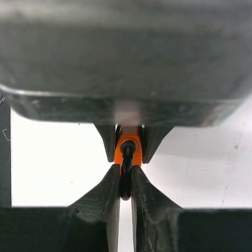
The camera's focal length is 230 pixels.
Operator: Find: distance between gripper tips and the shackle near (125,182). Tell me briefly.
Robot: 1 cm, roughly.
